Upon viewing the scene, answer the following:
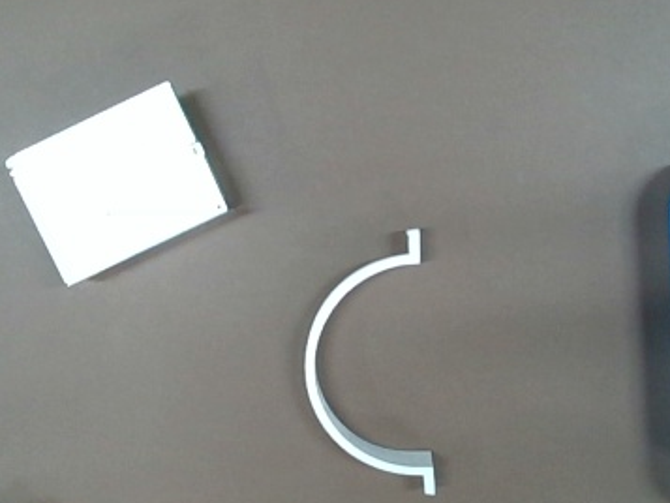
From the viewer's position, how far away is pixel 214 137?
0.543 m

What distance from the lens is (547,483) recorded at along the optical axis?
1.840 feet

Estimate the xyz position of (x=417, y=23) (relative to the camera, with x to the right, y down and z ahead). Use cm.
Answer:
(5.9, -16.4, 53.4)

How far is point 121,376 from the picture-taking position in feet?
1.832

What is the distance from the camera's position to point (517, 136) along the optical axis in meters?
0.539

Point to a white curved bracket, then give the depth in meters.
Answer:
[314,361], 0.530 meters

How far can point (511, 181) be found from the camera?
1.778 ft

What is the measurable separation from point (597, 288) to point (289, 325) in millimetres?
233

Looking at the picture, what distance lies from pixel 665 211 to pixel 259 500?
0.379 m

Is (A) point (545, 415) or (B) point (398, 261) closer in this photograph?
(B) point (398, 261)

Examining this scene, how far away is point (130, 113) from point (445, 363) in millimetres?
293

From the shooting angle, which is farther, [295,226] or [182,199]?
[295,226]

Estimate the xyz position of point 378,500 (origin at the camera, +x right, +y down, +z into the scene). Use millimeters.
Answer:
(34, 196, 564)

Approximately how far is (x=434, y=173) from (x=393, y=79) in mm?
75

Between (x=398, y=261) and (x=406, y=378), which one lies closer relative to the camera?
(x=398, y=261)

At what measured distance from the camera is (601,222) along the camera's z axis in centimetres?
54.4

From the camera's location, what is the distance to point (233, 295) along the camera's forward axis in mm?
552

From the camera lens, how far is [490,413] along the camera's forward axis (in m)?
0.557
